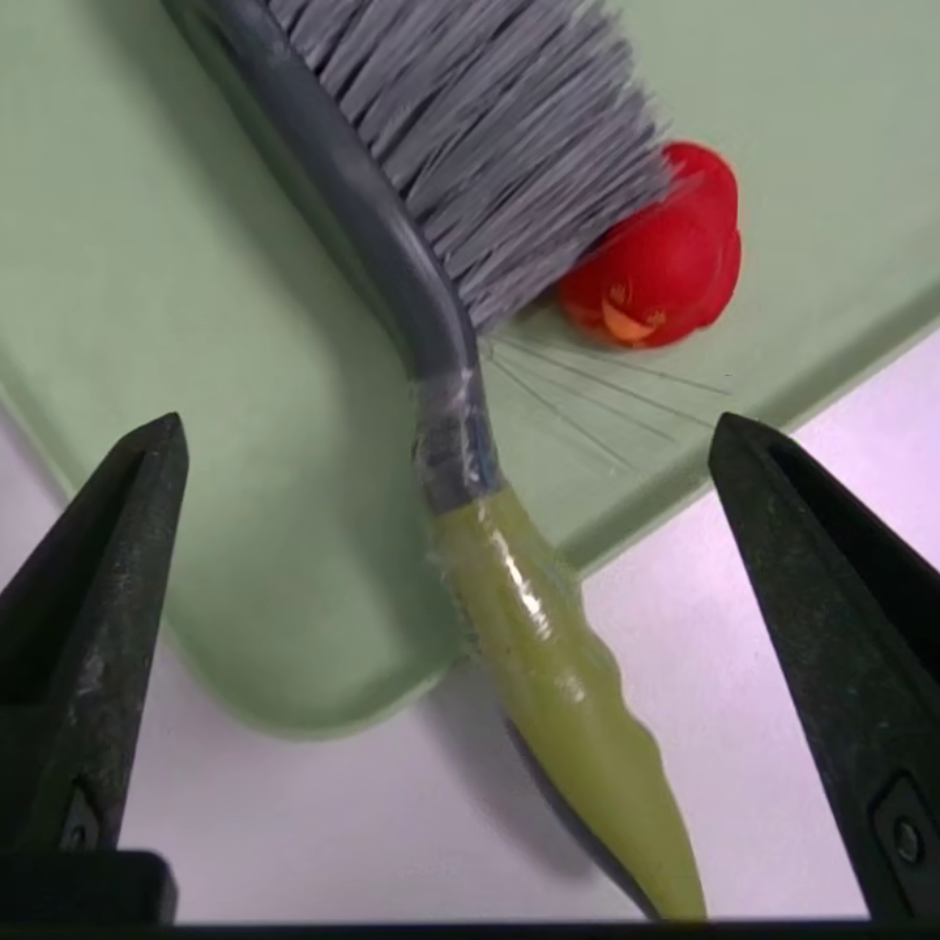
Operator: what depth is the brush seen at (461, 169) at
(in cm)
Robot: Roughly 19.1 cm from the viewpoint.
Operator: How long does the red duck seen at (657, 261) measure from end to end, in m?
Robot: Somewhere around 0.048 m.
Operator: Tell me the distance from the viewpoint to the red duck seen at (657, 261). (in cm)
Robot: 19.0 cm.
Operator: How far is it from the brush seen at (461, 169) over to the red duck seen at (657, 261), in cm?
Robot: approx 4.9 cm
